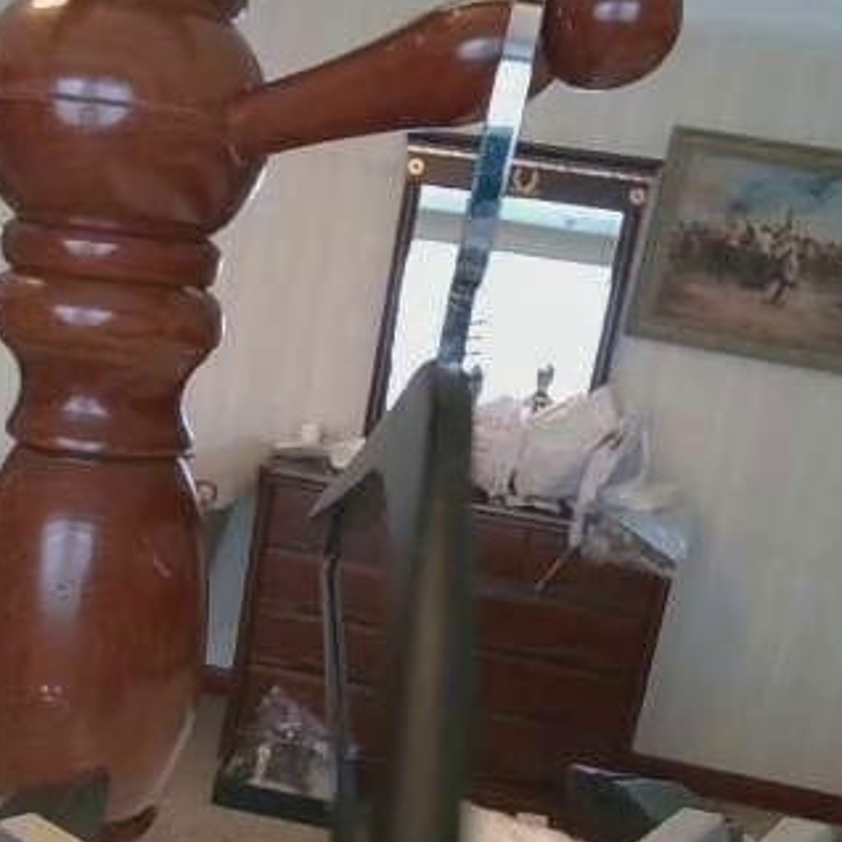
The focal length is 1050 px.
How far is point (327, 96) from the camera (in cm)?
27.9
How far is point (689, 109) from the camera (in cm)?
301.8
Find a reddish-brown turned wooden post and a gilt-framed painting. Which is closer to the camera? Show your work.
Reddish-brown turned wooden post: pixel (117, 101), depth ≈ 27.6 cm
Gilt-framed painting: pixel (790, 252), depth ≈ 303.8 cm
Compare the depths: 27.6 < 303.8
Closer to the camera: reddish-brown turned wooden post
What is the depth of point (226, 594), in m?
3.457
